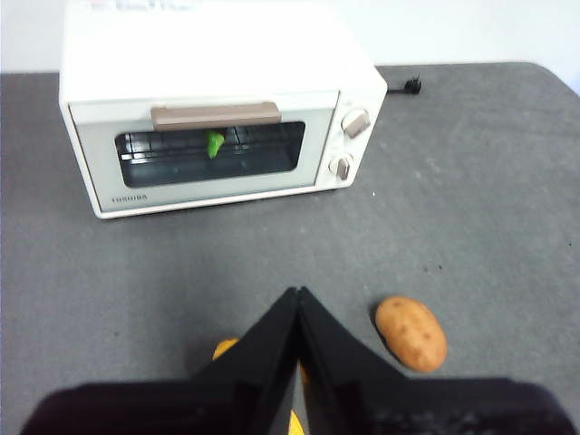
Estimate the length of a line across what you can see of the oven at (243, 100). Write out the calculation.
True span ~ 36.1 cm
Edge pixels: (61, 113), (389, 91)
Span in pixels = sqrt((389 - 61)**2 + (113 - 91)**2) = 329 px
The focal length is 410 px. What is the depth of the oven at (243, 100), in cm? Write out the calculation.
Distance = focal length * true span / span in pixels = 410 * 36.1 / 329 = 45.0 cm
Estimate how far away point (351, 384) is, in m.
0.060
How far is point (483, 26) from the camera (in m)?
0.957
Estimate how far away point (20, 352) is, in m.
0.436
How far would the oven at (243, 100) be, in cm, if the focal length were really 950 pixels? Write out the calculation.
Distance = focal length * true span / span in pixels = 950 * 36.1 / 329 = 104.2 cm
